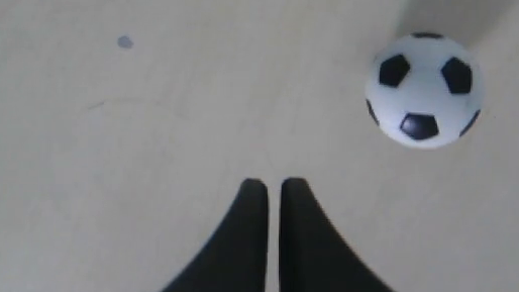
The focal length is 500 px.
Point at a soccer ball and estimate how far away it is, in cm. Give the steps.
Position in the image: (424, 92)
Opposite edges: (372, 72), (479, 110)
Span in the image = √((479 − 372)² + (110 − 72)²) = 114 px
True span ≈ 3.3 cm
Distance = focal length × true span / span in the image = 500 × 3.3 / 114 = 14.5 cm
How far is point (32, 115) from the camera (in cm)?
17.3
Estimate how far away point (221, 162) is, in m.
0.182
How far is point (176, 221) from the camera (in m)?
0.188
